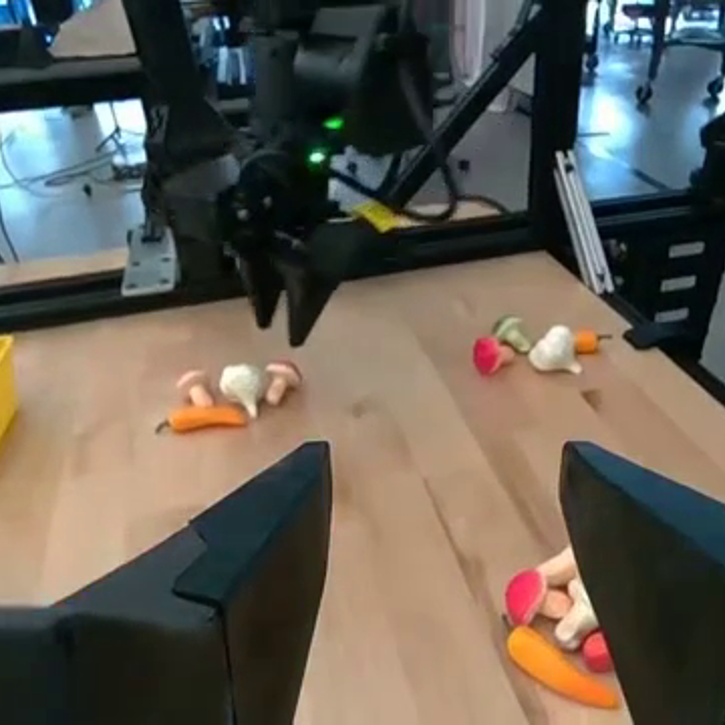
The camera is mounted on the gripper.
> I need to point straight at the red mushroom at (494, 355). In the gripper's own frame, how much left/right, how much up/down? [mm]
It's 71 mm right and 111 mm down.
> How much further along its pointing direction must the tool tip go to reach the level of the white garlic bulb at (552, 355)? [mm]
Roughly 388 mm ahead of the tips.
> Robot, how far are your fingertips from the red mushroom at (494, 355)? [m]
Around 0.414 m to the red mushroom at (494, 355).
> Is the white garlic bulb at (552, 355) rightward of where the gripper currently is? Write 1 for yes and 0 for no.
1
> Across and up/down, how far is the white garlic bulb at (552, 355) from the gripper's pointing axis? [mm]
Shift 116 mm right and 109 mm down.
